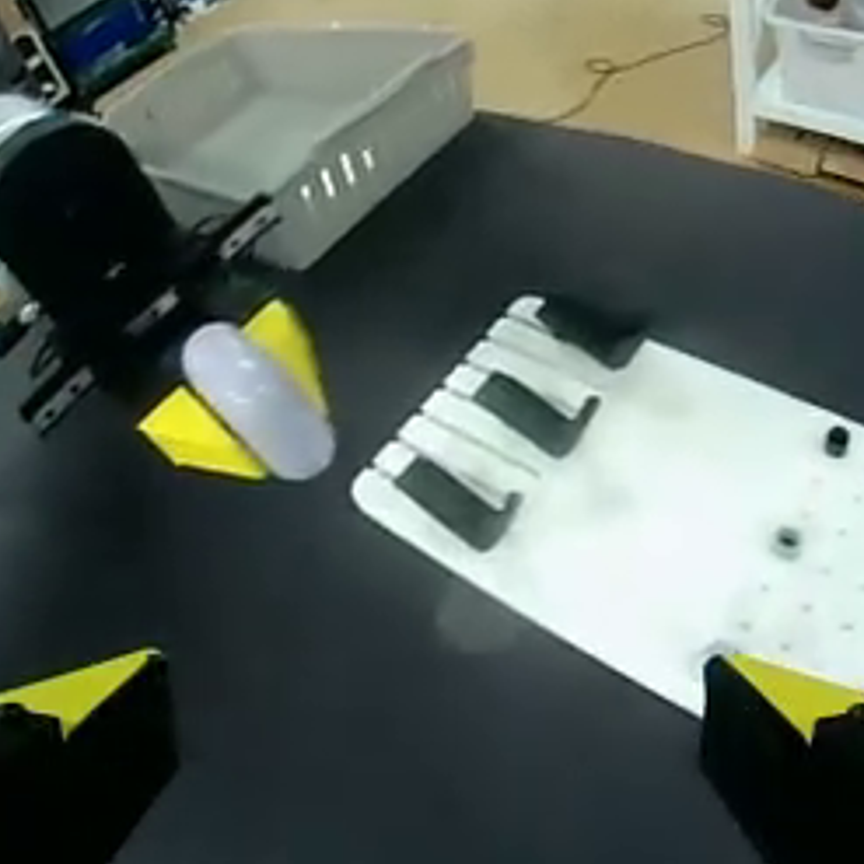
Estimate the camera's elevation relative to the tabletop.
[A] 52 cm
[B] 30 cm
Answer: [B]
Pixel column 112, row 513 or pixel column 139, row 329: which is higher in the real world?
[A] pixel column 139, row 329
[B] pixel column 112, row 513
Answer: [A]
